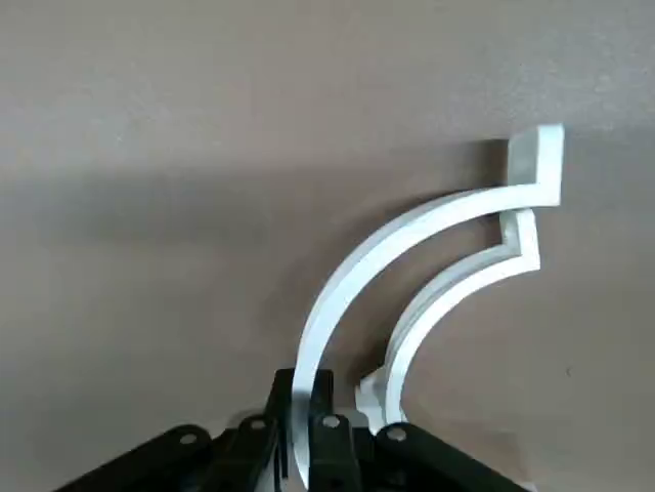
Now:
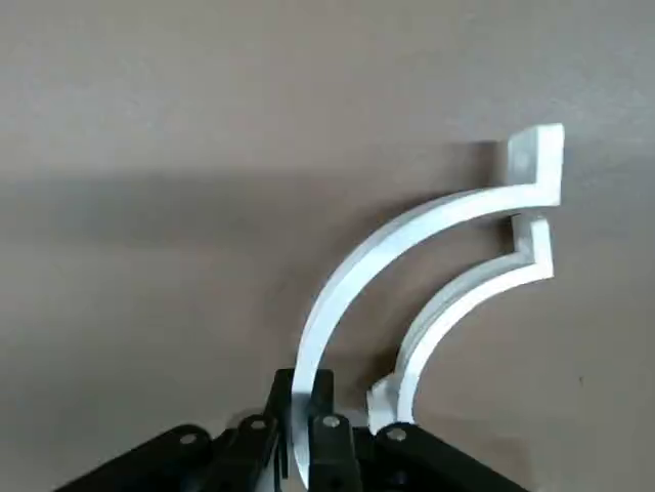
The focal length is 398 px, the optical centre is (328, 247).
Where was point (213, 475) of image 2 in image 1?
on the gripper
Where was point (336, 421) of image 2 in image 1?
on the gripper
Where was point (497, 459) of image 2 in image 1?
[490, 452]
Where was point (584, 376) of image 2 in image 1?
[577, 367]
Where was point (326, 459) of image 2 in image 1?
on the gripper
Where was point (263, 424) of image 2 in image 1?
on the gripper
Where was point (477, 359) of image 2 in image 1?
[465, 352]
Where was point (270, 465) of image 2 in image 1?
on the gripper
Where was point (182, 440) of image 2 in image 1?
on the gripper
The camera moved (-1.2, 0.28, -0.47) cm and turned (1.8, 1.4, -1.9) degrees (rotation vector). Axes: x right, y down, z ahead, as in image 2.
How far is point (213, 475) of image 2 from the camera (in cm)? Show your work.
Match in image 1: it moves with the camera, so can't triangulate
Depth by eye ≈ 8.2 cm
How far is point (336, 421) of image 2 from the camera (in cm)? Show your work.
Match in image 1: it moves with the camera, so can't triangulate
Depth by eye ≈ 10.7 cm
